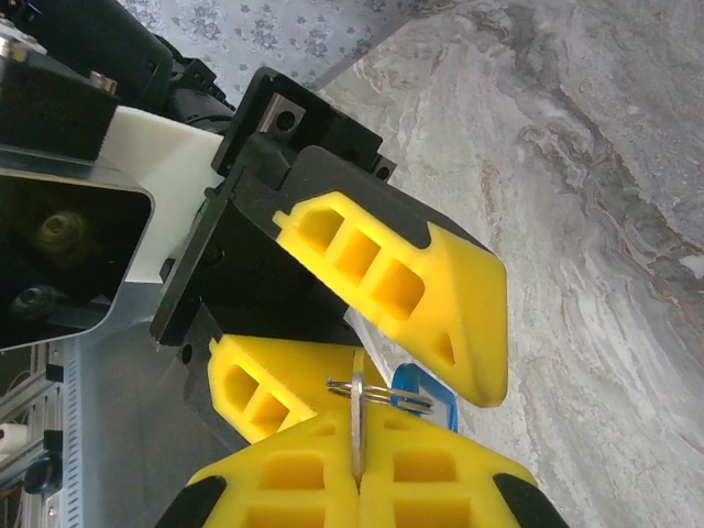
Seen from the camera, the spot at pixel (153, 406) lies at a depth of 59.2 cm.
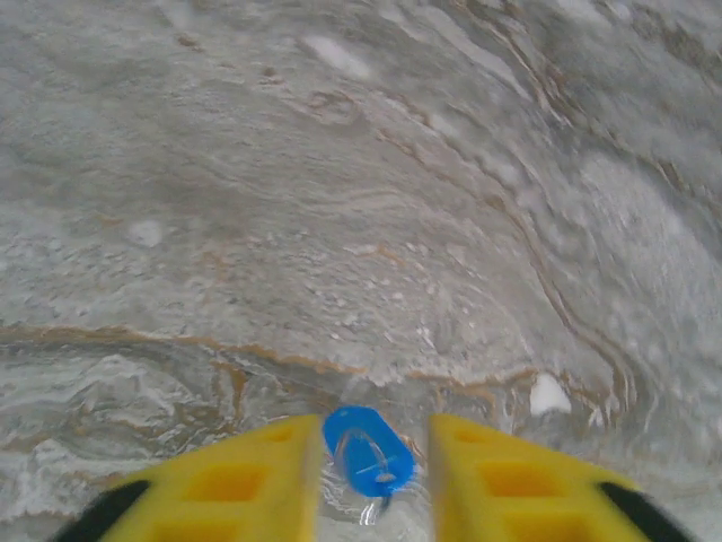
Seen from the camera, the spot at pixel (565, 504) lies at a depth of 5.8 cm.
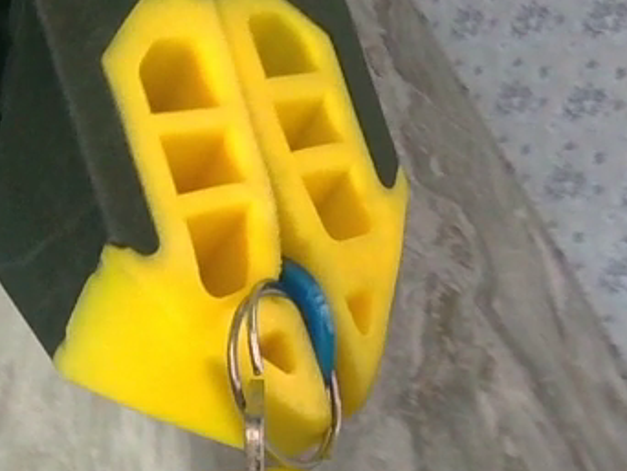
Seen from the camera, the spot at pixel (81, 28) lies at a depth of 8.6 cm.
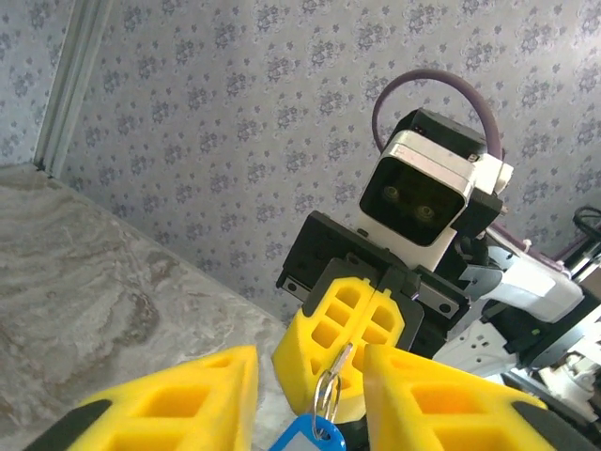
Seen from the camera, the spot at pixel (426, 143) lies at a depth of 16.5 cm.
